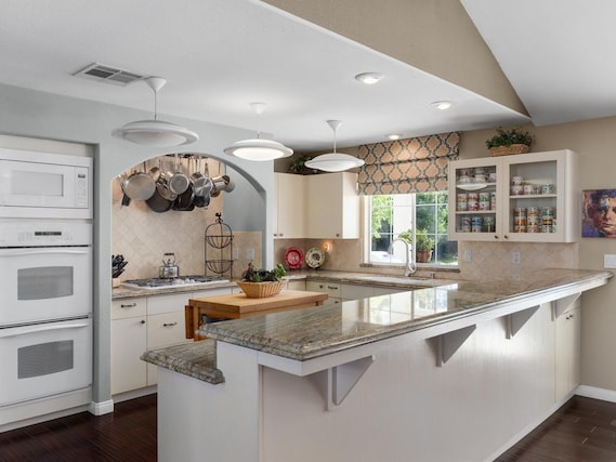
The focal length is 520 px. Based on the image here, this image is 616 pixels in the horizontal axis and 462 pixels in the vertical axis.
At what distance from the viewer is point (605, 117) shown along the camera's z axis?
165 inches

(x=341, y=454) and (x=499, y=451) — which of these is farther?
(x=499, y=451)

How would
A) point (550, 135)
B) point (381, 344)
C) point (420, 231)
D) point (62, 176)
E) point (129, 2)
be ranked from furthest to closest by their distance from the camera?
point (420, 231), point (550, 135), point (62, 176), point (129, 2), point (381, 344)

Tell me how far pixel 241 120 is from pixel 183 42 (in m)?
1.88

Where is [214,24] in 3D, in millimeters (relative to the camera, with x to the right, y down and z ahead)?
(-431, -958, 2400)

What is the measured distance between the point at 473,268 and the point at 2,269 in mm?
3903

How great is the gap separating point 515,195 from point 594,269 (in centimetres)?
88

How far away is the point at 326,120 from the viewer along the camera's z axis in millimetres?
4483

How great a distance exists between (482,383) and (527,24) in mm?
2186

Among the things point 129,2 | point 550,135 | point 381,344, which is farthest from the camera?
point 550,135

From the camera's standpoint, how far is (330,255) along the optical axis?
6.20 metres

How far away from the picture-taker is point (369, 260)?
233 inches

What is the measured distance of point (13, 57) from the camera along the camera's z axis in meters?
2.88

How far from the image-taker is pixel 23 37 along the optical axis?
8.44 ft

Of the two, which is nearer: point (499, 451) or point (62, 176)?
point (499, 451)

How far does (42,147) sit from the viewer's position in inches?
143

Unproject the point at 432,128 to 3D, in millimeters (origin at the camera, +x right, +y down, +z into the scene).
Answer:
(1165, -962, 4831)

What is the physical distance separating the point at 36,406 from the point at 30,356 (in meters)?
0.37

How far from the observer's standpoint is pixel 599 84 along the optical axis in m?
3.64

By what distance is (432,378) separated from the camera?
2527 millimetres

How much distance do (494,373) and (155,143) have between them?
248cm

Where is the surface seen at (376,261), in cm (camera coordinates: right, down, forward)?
(78, 34, 588)

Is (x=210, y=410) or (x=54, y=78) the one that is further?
(x=54, y=78)
